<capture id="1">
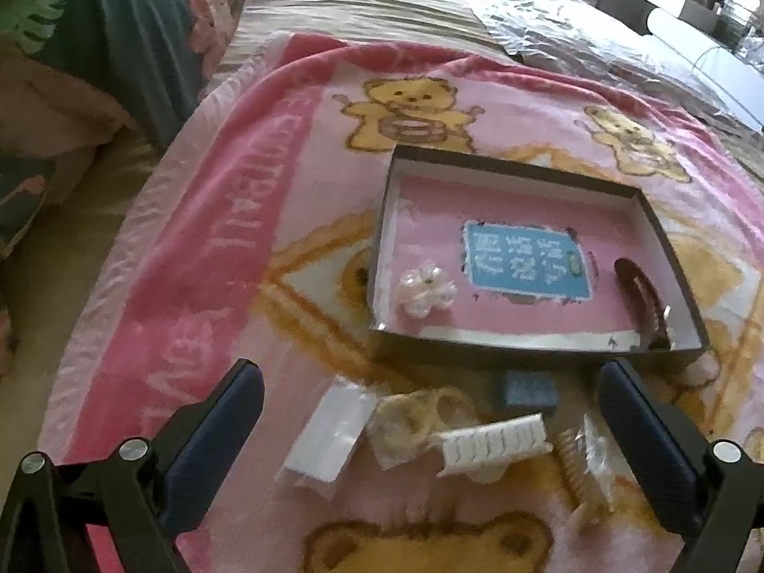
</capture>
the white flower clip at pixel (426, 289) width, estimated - 4.5 centimeters
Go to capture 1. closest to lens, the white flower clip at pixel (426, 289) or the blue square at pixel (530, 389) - The blue square
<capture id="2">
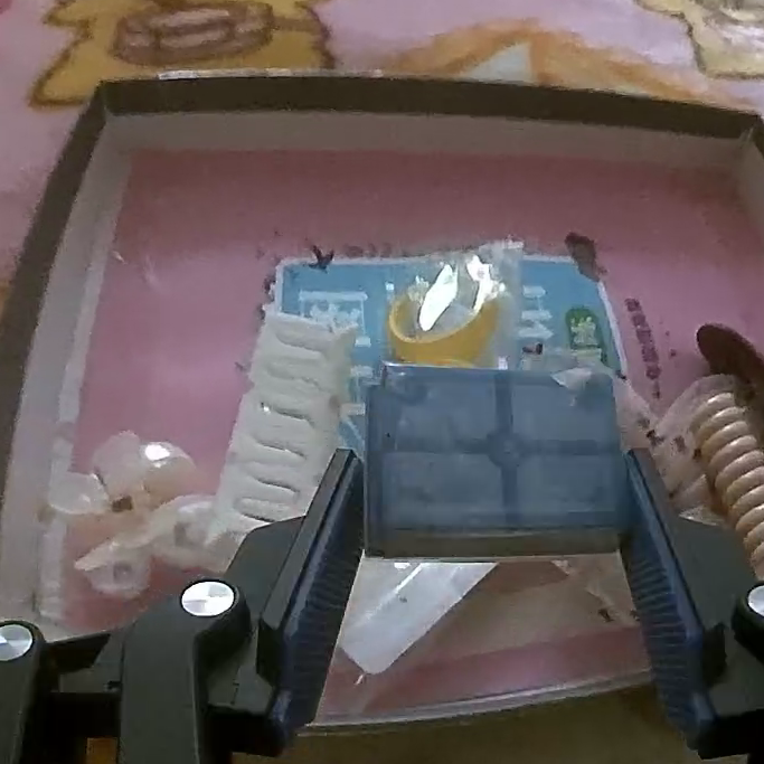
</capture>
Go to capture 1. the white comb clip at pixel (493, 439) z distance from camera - 23.0 centimeters
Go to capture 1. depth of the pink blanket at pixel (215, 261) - 33.1 centimeters
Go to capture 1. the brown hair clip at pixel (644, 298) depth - 34.9 centimeters
